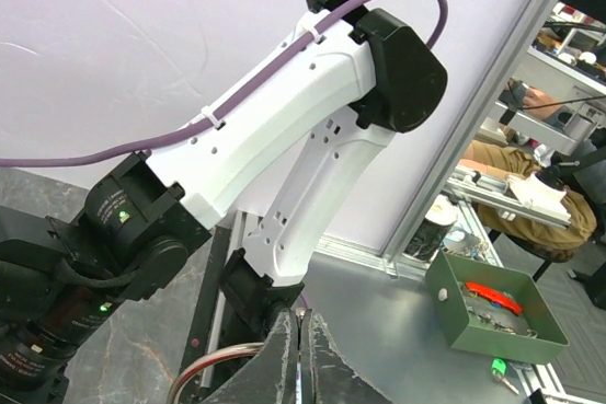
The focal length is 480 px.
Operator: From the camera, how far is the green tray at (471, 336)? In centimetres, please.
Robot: 75.0 centimetres
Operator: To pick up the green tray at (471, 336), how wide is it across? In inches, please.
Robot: 9.0 inches
